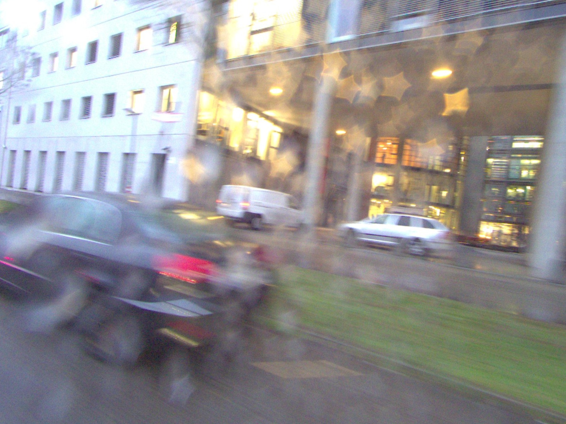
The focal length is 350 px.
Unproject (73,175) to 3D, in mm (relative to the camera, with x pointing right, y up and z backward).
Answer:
(-13857, 2346, -23376)

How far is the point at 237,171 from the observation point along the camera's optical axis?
72.1ft

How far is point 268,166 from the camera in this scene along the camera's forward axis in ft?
80.2

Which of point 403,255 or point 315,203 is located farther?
point 315,203

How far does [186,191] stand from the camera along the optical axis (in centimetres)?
1755

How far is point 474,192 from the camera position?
40.0 m

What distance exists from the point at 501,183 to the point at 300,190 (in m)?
25.5

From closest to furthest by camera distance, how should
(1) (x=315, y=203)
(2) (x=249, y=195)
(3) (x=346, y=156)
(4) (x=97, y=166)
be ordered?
1. (1) (x=315, y=203)
2. (2) (x=249, y=195)
3. (4) (x=97, y=166)
4. (3) (x=346, y=156)

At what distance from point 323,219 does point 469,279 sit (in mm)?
23751

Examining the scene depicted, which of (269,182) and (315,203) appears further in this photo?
(269,182)

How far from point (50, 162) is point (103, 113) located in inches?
273

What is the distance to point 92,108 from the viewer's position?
22514 millimetres

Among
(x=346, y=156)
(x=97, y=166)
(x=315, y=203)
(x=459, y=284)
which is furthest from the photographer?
(x=346, y=156)

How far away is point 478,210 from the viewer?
39664mm

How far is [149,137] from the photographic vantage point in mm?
19020

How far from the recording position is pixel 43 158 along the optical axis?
2655cm

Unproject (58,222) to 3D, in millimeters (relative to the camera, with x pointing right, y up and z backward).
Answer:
(-2315, -106, -3649)

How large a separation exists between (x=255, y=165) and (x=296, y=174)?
5.28 meters

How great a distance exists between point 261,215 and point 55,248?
1285 cm

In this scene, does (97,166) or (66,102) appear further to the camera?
(66,102)

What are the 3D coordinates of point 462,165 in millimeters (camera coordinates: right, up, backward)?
(21095, 5231, -40852)

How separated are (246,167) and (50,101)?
15641 mm

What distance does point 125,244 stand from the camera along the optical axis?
3.13 meters
